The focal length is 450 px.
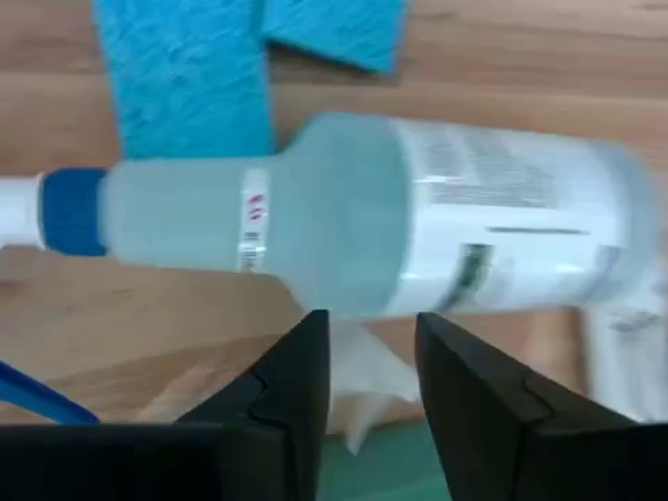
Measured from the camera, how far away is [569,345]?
31.9 centimetres

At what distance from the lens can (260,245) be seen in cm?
15.8

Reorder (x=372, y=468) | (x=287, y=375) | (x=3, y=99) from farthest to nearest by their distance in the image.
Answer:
1. (x=372, y=468)
2. (x=3, y=99)
3. (x=287, y=375)

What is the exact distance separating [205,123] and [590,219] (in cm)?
16.1

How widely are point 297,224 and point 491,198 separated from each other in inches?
2.83

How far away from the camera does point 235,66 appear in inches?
7.26

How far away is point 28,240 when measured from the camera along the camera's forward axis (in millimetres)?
150

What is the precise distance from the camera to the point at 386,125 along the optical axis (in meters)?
0.169

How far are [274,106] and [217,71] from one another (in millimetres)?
34

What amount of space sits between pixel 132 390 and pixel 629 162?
0.860 feet

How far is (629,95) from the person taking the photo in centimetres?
26.7

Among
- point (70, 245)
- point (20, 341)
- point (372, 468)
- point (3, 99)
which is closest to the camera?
point (70, 245)

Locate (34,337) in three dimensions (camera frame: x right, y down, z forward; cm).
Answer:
(-14.3, 4.1, 21.3)

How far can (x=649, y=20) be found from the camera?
25.4 cm

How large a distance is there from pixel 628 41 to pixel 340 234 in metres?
0.225

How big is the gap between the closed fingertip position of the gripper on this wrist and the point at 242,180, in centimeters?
8.0

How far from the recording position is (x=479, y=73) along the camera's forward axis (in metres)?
0.235

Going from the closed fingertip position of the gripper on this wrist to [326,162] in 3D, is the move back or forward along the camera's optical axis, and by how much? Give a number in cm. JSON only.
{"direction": "forward", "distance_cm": 4.9}

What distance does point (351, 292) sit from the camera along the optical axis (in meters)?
0.160

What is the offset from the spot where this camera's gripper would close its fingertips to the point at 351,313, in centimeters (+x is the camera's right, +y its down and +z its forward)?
(-0.4, 0.3, 5.9)

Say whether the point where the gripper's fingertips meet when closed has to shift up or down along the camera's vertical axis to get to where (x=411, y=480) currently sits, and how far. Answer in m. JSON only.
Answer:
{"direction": "down", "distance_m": 0.108}

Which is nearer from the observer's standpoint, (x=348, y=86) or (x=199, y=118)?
(x=199, y=118)

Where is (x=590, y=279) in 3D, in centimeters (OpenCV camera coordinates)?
(10.6, 1.2, 18.4)

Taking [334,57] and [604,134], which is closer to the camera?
[334,57]

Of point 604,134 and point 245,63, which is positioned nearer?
point 245,63

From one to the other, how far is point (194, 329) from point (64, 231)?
0.098 m

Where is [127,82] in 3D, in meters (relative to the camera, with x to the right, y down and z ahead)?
(-0.081, -0.066, 0.176)
